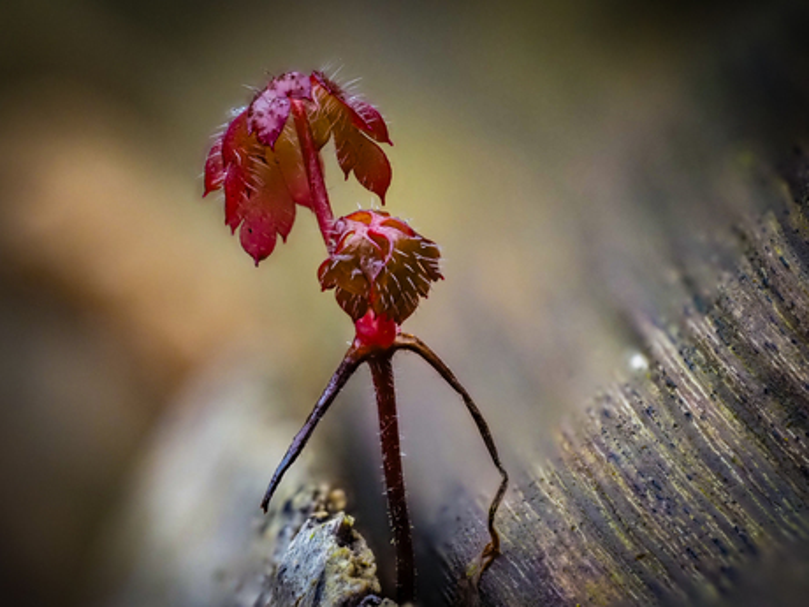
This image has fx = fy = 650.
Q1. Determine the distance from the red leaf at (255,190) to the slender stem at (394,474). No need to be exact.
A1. 2cm.

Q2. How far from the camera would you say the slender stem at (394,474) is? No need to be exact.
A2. 4cm.

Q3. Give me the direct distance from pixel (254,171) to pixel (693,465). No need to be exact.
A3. 3cm.

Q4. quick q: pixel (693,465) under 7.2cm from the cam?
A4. Yes.

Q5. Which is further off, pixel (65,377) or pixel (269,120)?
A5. Pixel (65,377).

